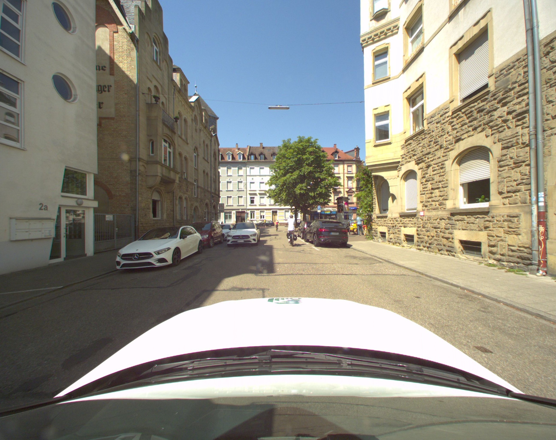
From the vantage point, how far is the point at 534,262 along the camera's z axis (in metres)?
5.37

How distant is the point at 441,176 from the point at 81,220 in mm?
15487

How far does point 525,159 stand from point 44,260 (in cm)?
1546

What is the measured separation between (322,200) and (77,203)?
1808 cm

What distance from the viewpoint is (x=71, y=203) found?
844 cm

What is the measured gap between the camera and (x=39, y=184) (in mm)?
7284

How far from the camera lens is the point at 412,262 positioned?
24.0ft

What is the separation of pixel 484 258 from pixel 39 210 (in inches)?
592

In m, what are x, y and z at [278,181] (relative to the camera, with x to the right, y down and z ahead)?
(-0.33, -4.10, 22.97)

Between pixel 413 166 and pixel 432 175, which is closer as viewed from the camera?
pixel 432 175

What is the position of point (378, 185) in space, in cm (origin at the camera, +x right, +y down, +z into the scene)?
(624, -209, 1344)

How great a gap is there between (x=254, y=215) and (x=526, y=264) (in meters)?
47.1

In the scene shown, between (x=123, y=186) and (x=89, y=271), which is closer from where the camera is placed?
(x=89, y=271)

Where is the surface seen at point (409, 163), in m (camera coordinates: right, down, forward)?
(6.36, -2.70, 10.37)

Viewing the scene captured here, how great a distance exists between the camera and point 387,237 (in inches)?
485

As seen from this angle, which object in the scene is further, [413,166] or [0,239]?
[413,166]

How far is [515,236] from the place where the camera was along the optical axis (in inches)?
229

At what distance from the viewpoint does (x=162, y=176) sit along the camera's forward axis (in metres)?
14.2

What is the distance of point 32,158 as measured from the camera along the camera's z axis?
7081mm

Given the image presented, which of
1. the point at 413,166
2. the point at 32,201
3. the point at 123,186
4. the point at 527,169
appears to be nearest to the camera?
the point at 527,169

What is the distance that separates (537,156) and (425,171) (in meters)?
3.98

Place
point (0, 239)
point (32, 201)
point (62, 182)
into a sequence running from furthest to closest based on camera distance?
point (62, 182) > point (32, 201) > point (0, 239)

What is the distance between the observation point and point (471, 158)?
736 cm
